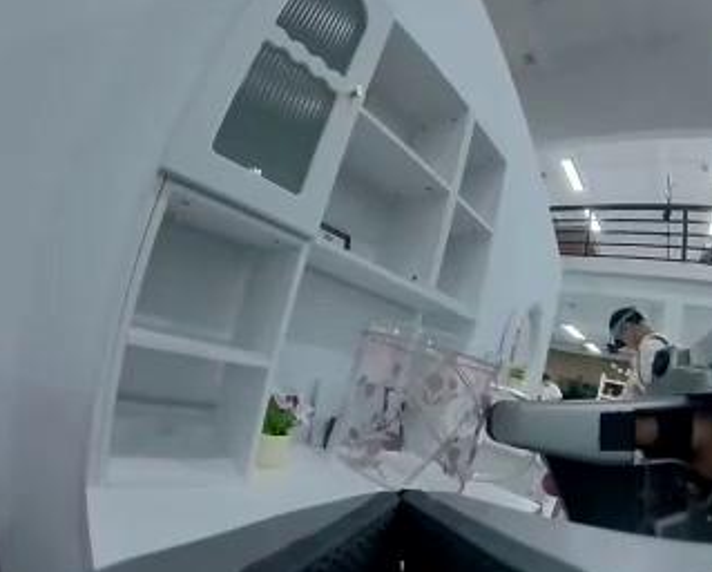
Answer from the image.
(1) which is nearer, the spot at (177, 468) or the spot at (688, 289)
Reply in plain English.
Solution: That's the spot at (177, 468).
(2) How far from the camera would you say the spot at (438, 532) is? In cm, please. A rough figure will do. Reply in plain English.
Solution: Its depth is about 8 centimetres.
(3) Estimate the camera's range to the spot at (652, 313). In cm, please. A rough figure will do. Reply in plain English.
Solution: Its depth is about 337 centimetres.
